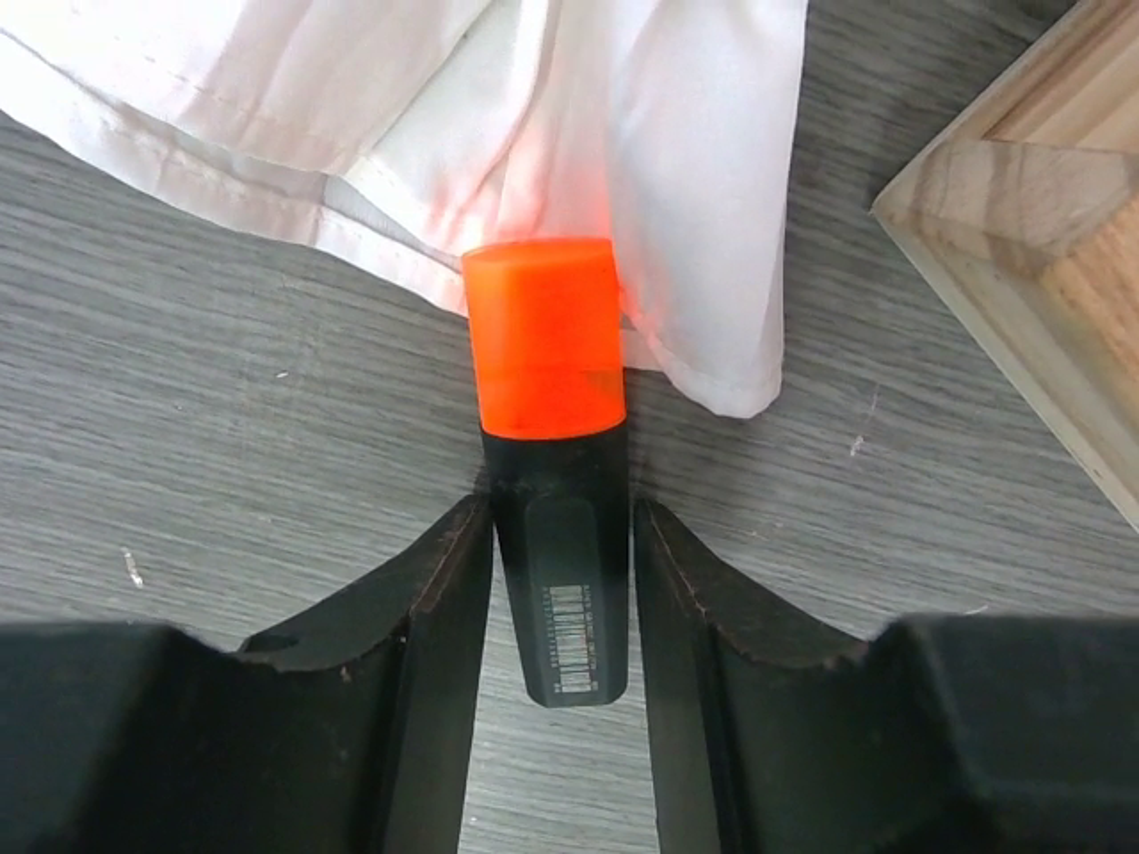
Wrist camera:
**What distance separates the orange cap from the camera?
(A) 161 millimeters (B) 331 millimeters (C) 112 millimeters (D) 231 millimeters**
(C)

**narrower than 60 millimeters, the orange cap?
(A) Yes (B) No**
(A)

